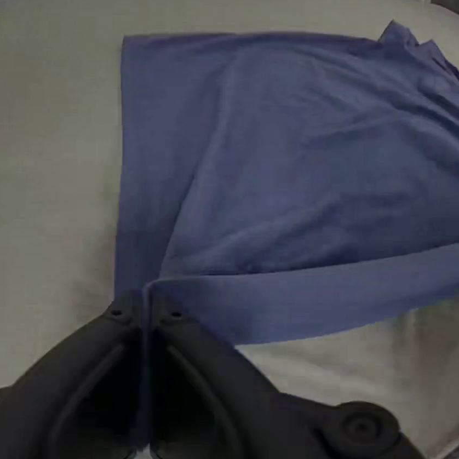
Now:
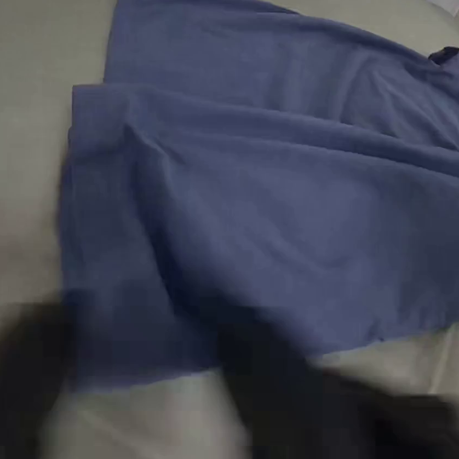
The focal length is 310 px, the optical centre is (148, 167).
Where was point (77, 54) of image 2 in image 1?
[101, 98]
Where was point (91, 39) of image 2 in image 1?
[108, 87]
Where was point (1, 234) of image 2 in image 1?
[70, 204]
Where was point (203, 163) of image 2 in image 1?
[192, 146]
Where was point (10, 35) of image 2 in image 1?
[51, 93]
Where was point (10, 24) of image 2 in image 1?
[50, 86]
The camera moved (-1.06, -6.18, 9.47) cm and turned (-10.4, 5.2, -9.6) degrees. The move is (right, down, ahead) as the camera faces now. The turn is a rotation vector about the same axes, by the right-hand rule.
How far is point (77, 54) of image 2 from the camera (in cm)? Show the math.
Same point in image 1: (101, 98)
Lens distortion: too large to triangulate
Estimated depth ≈ 22.4 cm
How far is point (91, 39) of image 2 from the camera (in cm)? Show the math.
Same point in image 1: (108, 87)
Lens distortion: too large to triangulate
Estimated depth ≈ 23.6 cm
